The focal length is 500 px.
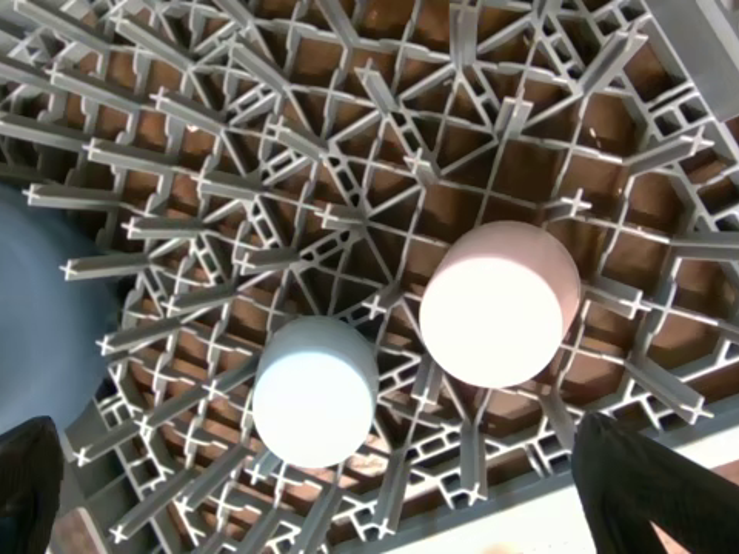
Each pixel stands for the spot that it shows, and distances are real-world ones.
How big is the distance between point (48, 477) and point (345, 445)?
16.4cm

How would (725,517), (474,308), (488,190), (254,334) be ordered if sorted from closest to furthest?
(725,517) < (474,308) < (488,190) < (254,334)

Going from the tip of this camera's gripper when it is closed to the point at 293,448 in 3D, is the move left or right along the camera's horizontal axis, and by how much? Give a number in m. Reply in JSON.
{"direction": "left", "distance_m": 0.027}

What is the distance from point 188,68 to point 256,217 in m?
0.118

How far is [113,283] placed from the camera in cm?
34.0

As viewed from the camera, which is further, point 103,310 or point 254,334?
point 254,334

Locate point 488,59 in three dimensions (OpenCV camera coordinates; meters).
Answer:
(0.073, -0.134, 0.314)

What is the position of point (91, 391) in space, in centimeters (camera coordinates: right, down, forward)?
(-18.4, 7.6, 31.3)

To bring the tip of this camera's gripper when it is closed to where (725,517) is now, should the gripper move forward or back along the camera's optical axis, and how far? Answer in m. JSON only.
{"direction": "back", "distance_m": 0.027}

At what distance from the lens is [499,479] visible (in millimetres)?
334

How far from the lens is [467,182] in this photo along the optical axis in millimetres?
324

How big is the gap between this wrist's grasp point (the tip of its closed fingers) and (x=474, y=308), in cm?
13.2

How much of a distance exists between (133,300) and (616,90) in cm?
35.0

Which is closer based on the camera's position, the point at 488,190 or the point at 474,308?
the point at 474,308

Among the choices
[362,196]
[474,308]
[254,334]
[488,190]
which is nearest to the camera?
[474,308]

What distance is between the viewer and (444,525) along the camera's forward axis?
1.072 feet

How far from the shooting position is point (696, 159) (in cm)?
29.6

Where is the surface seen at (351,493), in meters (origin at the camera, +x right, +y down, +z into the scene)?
(-0.013, 0.153, 0.354)

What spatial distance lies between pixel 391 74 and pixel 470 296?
183 millimetres

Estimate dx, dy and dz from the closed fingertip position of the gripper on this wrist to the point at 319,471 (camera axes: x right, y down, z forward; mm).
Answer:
(-28, 109, 271)

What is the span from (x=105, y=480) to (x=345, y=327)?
238 mm

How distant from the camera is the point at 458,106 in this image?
0.317 m

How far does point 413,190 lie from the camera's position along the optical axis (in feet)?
1.058

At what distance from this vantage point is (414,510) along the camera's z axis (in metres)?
0.351

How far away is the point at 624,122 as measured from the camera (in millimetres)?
305

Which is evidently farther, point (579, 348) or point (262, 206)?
point (262, 206)

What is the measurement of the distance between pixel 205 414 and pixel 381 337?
16.0 cm
